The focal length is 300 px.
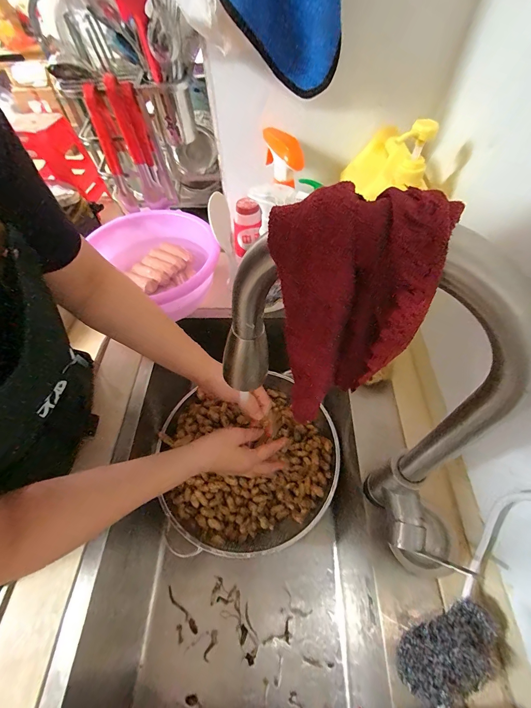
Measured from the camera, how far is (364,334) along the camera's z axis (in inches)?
6.54

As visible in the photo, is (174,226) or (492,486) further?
(174,226)

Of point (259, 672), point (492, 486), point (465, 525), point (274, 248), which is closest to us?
point (274, 248)

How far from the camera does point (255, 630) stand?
0.50 meters

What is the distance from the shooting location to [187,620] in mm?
514

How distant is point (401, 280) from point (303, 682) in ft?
2.07

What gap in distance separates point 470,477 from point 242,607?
17.03 inches

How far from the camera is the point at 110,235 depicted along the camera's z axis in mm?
657

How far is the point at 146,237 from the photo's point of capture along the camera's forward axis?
2.164 ft

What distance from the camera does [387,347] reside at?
0.544ft

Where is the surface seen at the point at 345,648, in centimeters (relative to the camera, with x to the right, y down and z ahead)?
(12.6, 46.0, 47.2)

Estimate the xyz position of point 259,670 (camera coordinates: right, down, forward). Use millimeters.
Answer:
(-9, 497, 474)

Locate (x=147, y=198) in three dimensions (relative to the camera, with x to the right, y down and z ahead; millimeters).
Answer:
(-248, -325, 633)

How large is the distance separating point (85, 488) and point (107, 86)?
1.932ft

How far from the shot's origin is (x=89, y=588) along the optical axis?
1.257 ft

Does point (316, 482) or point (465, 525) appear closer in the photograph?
point (465, 525)

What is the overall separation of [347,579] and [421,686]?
0.778 ft

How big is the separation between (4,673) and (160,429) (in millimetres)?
340

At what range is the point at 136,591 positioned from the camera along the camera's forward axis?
19.67 inches

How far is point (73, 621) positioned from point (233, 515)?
0.25 meters

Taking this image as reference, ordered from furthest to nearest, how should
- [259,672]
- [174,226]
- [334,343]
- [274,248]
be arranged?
[174,226], [259,672], [334,343], [274,248]

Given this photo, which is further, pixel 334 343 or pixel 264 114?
pixel 264 114

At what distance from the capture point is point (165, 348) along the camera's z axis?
43.6 centimetres
